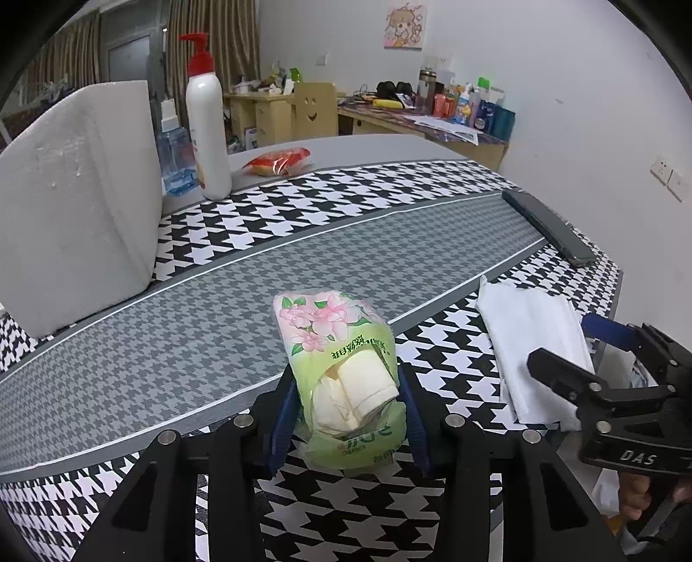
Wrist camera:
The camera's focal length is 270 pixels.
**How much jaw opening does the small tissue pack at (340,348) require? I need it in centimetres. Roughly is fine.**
Side to side, the width of the small tissue pack at (340,348) is about 4 centimetres.

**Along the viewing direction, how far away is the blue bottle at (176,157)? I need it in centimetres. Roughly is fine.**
The range from the camera to the blue bottle at (176,157) is 24 centimetres.

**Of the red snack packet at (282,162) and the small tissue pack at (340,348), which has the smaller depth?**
Between the red snack packet at (282,162) and the small tissue pack at (340,348), the one that comes first in depth is the small tissue pack.

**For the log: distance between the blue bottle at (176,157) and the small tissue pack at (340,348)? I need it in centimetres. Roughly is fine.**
The blue bottle at (176,157) and the small tissue pack at (340,348) sit about 31 centimetres from each other.

